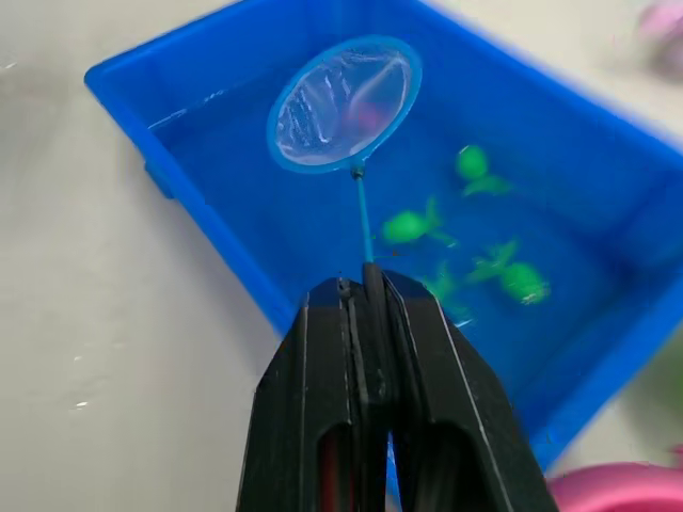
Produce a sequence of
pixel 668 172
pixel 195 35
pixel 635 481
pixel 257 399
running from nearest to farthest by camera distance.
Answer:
pixel 257 399 → pixel 635 481 → pixel 668 172 → pixel 195 35

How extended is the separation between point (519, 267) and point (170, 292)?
20.2 centimetres

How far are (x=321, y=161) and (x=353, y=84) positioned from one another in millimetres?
39

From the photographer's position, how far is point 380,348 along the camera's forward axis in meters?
0.068

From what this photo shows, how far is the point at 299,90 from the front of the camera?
196 mm

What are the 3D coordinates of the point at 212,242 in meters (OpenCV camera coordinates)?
(-0.058, -0.005, 0.190)

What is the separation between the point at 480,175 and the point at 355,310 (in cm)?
19.9

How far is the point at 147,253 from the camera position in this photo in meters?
0.269

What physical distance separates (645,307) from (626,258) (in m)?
0.063

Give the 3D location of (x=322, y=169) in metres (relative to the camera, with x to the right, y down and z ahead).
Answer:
(-0.008, -0.037, 0.187)

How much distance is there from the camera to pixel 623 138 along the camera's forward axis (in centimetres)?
19.3

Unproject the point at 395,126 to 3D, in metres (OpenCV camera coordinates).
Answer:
(0.024, -0.055, 0.182)

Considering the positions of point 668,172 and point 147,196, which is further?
point 147,196

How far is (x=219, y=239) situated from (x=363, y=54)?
4.21 inches

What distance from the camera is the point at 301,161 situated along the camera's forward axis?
0.188 meters

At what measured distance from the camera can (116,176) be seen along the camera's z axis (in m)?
0.300

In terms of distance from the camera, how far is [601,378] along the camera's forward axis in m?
0.143

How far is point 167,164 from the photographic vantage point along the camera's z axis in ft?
0.701

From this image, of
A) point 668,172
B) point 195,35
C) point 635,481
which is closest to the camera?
point 635,481

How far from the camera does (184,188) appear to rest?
207 mm

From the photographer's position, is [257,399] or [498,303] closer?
[257,399]

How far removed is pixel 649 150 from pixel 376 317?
0.186 meters

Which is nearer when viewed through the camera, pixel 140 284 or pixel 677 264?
pixel 677 264
